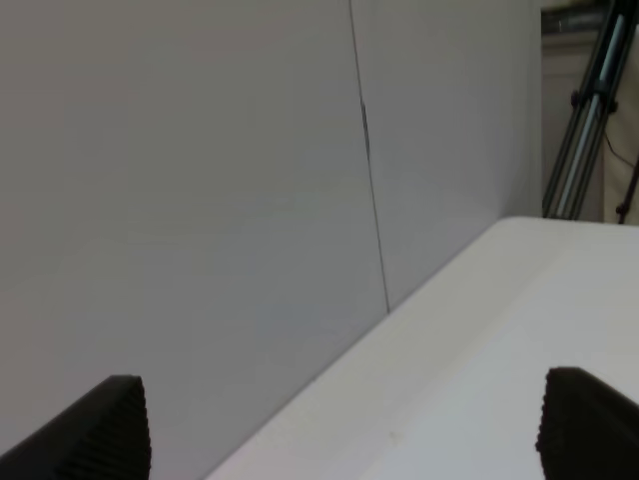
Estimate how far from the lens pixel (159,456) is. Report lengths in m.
Its depth is about 0.410 m.
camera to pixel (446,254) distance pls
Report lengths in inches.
Roughly 27.6 in from the viewpoint.
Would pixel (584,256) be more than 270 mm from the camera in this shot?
Yes
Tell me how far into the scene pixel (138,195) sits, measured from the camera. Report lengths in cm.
About 38.4 cm from the camera.
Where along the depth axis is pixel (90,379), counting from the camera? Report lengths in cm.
It's roughly 37.0 cm from the lens.
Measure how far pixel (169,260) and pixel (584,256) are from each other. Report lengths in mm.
It's about 462 mm.
